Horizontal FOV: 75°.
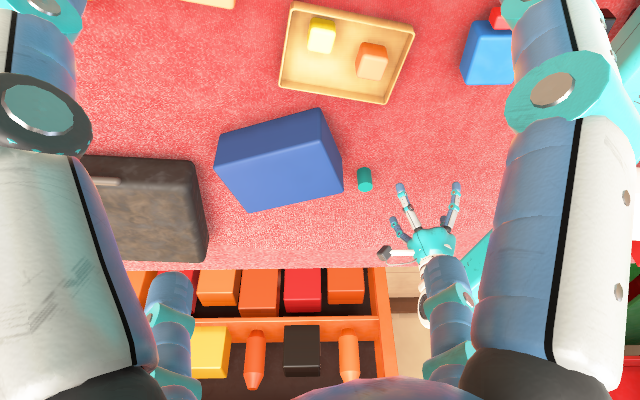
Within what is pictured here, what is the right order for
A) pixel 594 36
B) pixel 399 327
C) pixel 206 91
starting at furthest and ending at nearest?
pixel 399 327
pixel 206 91
pixel 594 36

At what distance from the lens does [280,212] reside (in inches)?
45.85

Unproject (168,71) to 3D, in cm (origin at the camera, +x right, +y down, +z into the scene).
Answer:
(-29.3, -24.9, 81.0)

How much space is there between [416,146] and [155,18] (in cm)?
59.8

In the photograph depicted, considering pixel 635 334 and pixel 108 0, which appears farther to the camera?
pixel 635 334

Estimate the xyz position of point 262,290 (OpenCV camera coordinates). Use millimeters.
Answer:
(-340, 535, 2470)

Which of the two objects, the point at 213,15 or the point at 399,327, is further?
the point at 399,327

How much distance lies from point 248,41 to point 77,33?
2.426ft

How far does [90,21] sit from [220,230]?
649 mm

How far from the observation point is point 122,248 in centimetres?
111.5

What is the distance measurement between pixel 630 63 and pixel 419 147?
24.84 inches

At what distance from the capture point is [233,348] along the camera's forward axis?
2.52m

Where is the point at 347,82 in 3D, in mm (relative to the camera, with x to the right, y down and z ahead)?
(54, -233, 828)

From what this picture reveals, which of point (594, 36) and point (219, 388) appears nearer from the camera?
point (594, 36)

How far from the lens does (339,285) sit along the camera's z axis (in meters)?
2.48

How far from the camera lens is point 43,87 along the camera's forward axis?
0.200 feet

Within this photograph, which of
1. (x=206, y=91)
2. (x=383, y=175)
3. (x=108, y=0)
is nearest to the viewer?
(x=108, y=0)

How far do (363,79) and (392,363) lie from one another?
1717 millimetres

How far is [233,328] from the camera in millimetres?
2364

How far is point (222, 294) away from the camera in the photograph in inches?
97.37

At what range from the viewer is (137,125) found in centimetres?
91.4

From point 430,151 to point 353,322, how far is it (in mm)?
1551

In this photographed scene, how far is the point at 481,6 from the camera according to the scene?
0.72 m
